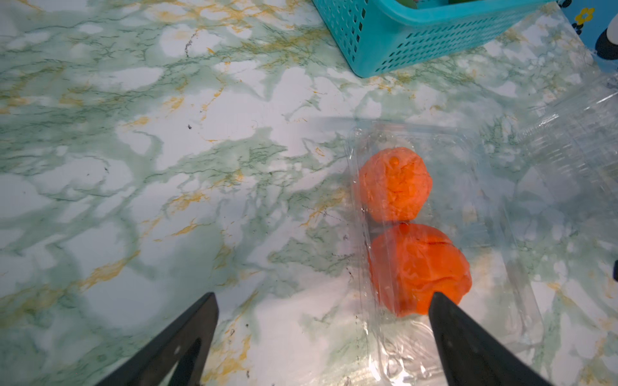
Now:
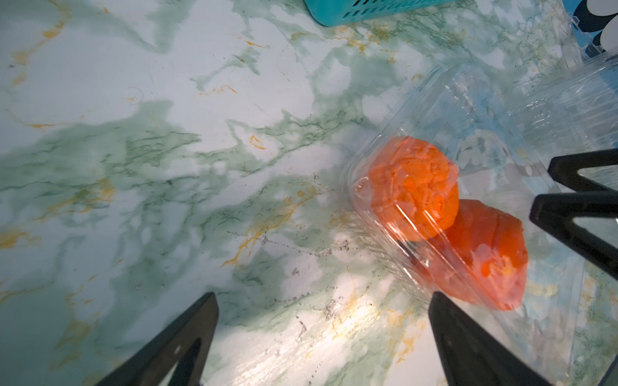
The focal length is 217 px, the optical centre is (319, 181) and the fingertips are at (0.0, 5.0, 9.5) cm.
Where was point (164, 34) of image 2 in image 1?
[268, 90]
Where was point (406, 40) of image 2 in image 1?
[423, 81]
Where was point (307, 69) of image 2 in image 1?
[351, 105]
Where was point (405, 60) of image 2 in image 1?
[423, 96]
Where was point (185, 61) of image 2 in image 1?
[279, 105]
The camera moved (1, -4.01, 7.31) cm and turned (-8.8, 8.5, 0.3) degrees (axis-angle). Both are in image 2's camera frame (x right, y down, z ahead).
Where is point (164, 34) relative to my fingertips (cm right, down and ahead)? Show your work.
In image 1: (268, 90)
Lens distortion: small
Without the rotation = (268, 90) rotated by (8.8, -8.5, -0.3) degrees = (226, 42)
Shift in x = 226 - 164 = 62 px
Pixels from centre = 226 - 319 = -93 px
Depth = (focal length · move right - pixels from centre · move ahead) / shift = (217 · 1 - (-93) · 7.31) / 62 = (217 - (-679.83)) / 62 = 896.83 / 62 = 14.5 cm
Right of the camera ≈ -10.4 cm
Down from the camera ≈ -9.2 cm
Offset = (right, down, depth) - fingertips = (-10.4, -9.2, 14.5) - (0.0, 5.0, 9.5) = (-10.4, -14.2, 5.0) cm
Would closing now pinch that exact spot? no
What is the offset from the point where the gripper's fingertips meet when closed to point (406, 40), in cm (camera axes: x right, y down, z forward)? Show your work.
In image 1: (423, 81)
Lens distortion: small
Without the rotation = (423, 81) rotated by (8.8, -8.5, -0.3) degrees = (392, 44)
Shift in x = 392 - 406 = -14 px
Pixels from centre = 392 - 319 = 73 px
Depth = (focal length · move right - pixels from centre · move ahead) / shift = (217 · 1 - 73 · 7.31) / (-14) = (217 - 533.63) / (-14) = -316.63 / (-14) = 22.6 cm
Right of the camera ≈ 9.0 cm
Down from the camera ≈ -13.8 cm
Offset = (right, down, depth) - fingertips = (9.0, -13.8, 22.6) - (0.0, 5.0, 9.5) = (9.0, -18.8, 13.1) cm
Would closing now pinch that exact spot? no
